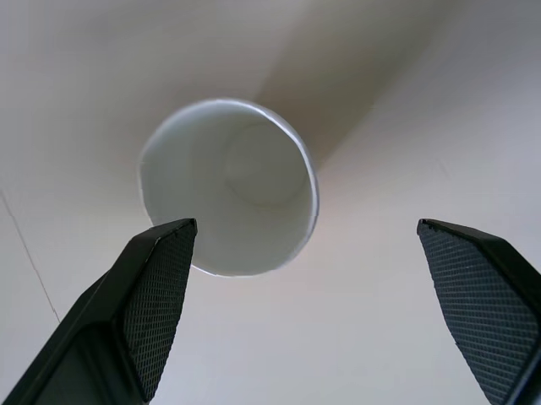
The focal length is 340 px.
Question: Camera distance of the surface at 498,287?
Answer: Approx. 67 millimeters.

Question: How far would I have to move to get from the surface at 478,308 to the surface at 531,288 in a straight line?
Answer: Approx. 14 millimeters.

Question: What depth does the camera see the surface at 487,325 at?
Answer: Approx. 71 millimeters.

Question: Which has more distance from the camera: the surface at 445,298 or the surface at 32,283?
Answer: The surface at 32,283.

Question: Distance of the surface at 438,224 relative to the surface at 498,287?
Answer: Approx. 27 millimeters.

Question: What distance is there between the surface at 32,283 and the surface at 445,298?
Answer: Approx. 334 millimeters.

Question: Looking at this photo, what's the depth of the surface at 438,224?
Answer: Approx. 92 millimeters.

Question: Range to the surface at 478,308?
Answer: Approx. 74 millimeters.

